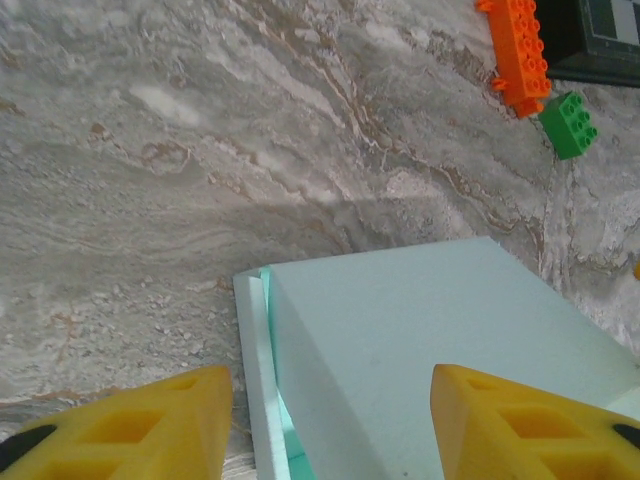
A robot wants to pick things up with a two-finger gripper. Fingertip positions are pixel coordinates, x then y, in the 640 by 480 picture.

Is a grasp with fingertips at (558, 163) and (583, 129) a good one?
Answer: Yes

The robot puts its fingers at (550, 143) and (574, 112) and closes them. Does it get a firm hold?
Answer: Yes

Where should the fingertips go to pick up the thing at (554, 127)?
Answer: [[539, 91], [579, 166]]

